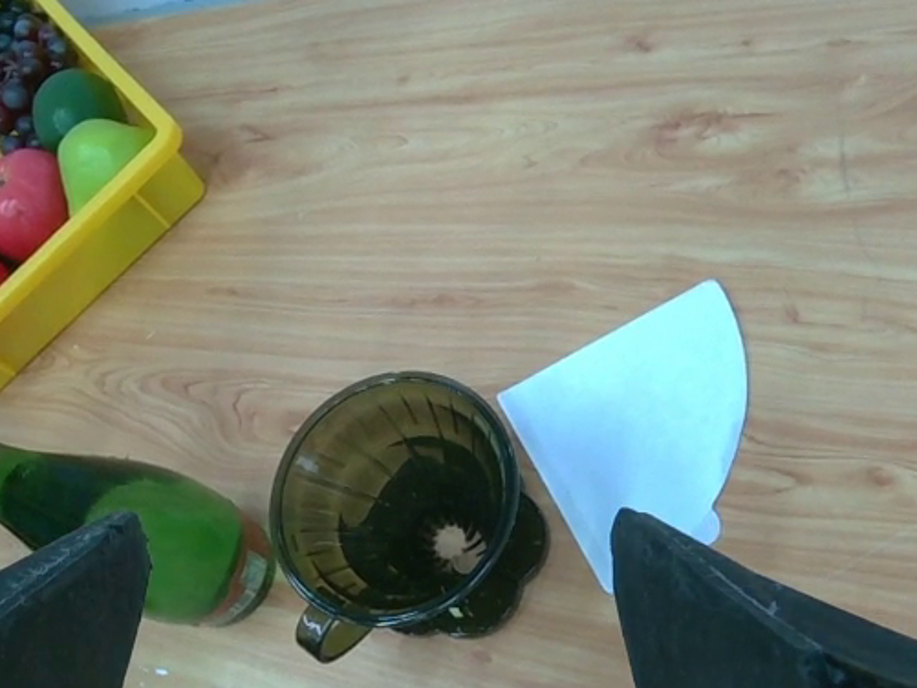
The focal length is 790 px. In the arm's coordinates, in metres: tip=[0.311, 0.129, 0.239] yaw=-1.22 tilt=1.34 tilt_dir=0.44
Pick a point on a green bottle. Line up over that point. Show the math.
Green bottle: at (46, 493)
Spot straight below the gripper: (567, 685)
Error right in the picture ≈ -0.163 m
Error up in the picture ≈ 0.061 m
Picture right, in the arm's axes = (cos(yaw), sin(yaw)) = (cos(-1.22), sin(-1.22)) = (0.344, -0.939)
Picture up, in the arm's axes = (-sin(yaw), cos(yaw)) = (0.939, 0.344)
Move = error right × picture right + error up × picture up = -0.163 × (0.344, -0.939) + 0.061 × (0.939, 0.344) = (0.001, 0.174) m
New position = tip + move = (0.311, 0.129) + (0.001, 0.174) = (0.312, 0.303) m
Distance to move = √(0.001² + 0.174²) = 0.174 m
Lined up before the move (within 0.02 m)? 0.174 ≥ 0.02, so no
